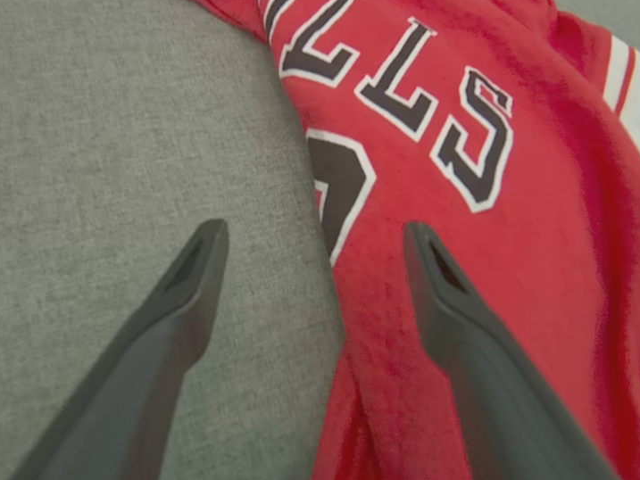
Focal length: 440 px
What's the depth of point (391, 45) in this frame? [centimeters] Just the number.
16.0
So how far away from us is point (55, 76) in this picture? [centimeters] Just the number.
14.4
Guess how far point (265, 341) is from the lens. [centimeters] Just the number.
12.6
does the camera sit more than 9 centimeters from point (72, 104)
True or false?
true
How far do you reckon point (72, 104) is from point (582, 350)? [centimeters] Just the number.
18.6
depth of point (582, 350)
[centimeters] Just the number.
14.2
